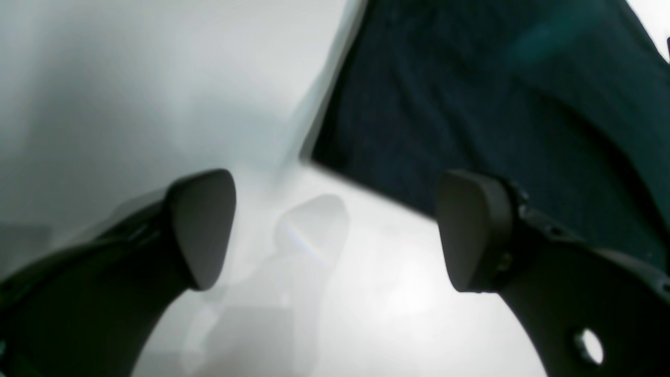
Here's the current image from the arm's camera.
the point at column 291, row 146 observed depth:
6 inches
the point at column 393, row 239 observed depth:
7 inches
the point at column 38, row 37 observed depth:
5 inches
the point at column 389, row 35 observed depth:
7 inches
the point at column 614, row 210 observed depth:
10 inches
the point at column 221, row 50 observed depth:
6 inches
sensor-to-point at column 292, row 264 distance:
6 inches
